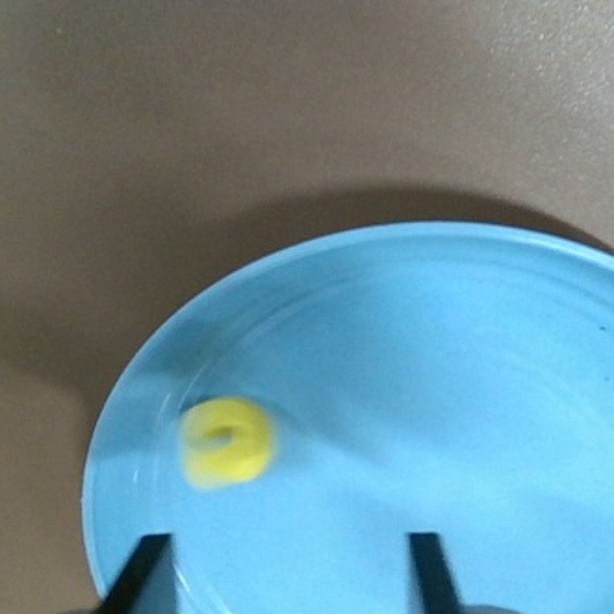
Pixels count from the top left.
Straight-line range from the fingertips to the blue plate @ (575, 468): 9 centimeters.
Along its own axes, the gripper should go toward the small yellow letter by 2 centimeters left and 2 centimeters up.
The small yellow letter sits 20 centimeters from the camera.
